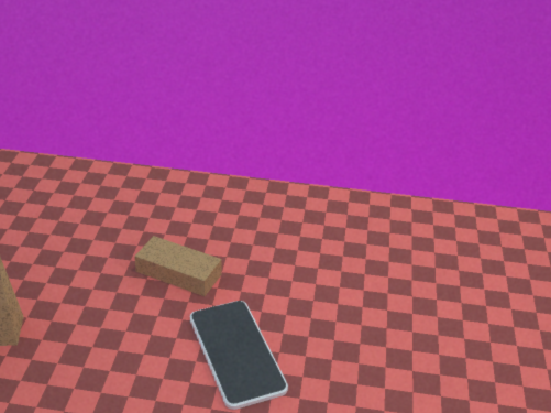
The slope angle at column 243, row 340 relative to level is 0 deg.
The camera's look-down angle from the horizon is 37 deg.
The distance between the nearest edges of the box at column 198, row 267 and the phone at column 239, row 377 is 2.5 centimetres.
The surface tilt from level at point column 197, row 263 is 0 deg.
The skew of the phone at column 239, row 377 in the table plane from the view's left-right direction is 68 deg.
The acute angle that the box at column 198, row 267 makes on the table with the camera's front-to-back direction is 67 deg.
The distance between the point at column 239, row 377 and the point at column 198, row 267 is 16.4 centimetres.
